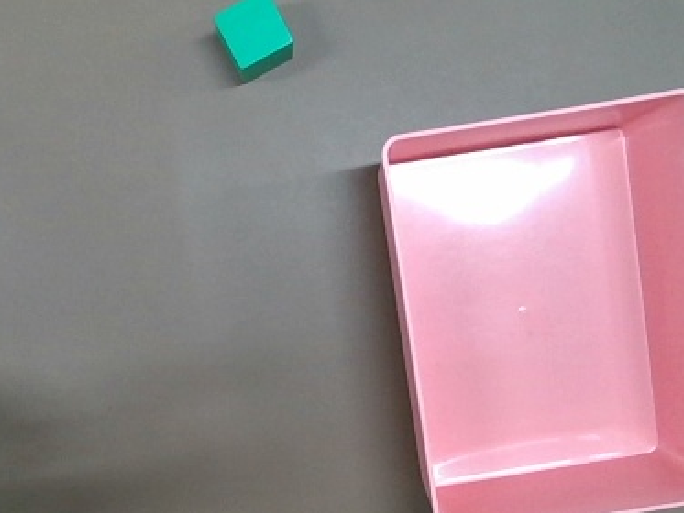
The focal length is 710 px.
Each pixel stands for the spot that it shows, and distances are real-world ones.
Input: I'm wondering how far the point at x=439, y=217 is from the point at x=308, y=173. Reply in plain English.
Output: As the crow flies, the point at x=308, y=173 to the point at x=439, y=217 is 4.8 inches.
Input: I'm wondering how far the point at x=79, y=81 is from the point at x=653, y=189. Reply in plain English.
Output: As the crow flies, the point at x=653, y=189 to the point at x=79, y=81 is 19.9 inches.
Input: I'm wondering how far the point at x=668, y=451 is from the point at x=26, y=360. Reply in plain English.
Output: As the crow flies, the point at x=26, y=360 to the point at x=668, y=451 is 23.2 inches.
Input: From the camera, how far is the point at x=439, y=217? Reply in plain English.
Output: The camera sees the point at x=439, y=217 at a depth of 25.5 inches.
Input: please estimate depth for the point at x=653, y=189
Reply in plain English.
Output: From the lens, the point at x=653, y=189 is about 25.0 inches away.
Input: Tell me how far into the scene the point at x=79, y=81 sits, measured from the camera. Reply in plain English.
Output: Looking through the camera, the point at x=79, y=81 is about 24.4 inches away.
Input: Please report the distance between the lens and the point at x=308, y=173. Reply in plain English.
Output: The point at x=308, y=173 appears at a camera distance of 25.2 inches.
